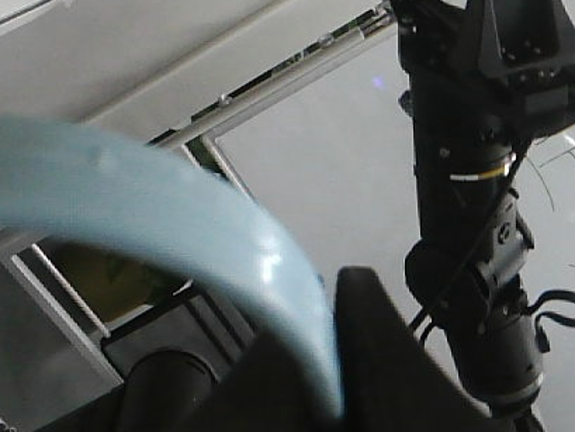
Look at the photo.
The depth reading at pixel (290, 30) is 55.2 in.
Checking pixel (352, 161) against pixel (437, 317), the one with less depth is pixel (437, 317).
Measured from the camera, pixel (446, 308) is 17.2 in away.
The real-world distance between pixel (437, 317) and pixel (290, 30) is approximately 41.7 in.
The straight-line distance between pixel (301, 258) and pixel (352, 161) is 43.8 in.
